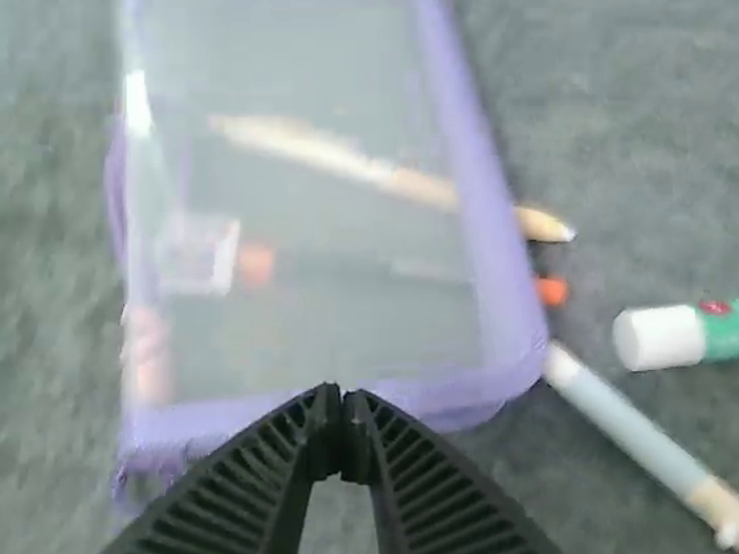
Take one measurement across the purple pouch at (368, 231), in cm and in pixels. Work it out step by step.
Actual span: about 14.8 cm
Edge pixels: (115, 241), (517, 226)
Apparent span = sqrt((517 - 115)^2 + (241 - 226)^2) = 402 px
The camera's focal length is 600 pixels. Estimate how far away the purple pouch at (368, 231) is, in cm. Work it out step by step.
Depth = focal length * actual span / apparent span = 600 * 14.8 / 402 = 22.1 cm
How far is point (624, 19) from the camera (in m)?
0.242
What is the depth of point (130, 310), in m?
0.214
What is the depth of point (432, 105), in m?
0.234
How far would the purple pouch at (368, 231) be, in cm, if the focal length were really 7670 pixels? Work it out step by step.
Depth = focal length * actual span / apparent span = 7670 * 14.8 / 402 = 282.4 cm
